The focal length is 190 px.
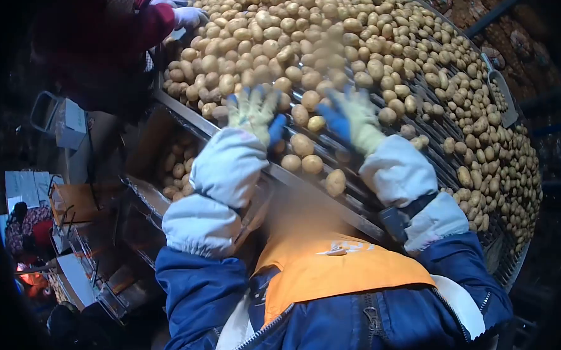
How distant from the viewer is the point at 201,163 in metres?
0.291

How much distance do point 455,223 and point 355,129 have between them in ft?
0.816

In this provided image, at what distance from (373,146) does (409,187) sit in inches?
4.07

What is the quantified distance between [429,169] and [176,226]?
1.388 ft

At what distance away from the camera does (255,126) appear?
362 mm

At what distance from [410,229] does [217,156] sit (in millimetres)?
341

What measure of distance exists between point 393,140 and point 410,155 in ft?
0.129

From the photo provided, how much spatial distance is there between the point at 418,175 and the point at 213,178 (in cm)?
33.0

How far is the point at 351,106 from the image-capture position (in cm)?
35.7

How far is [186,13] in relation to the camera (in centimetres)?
38.9

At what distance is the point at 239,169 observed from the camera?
0.297 meters

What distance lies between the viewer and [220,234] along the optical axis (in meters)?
0.278

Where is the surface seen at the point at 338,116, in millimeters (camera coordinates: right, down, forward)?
(111, -113, 348)

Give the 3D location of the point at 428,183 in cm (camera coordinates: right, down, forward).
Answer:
(24.5, 1.7, 25.3)

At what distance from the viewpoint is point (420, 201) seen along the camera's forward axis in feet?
0.847

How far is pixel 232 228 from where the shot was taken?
30.0cm

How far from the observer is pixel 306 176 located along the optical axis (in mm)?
455

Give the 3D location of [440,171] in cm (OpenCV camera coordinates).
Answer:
(48.9, -0.5, 44.4)
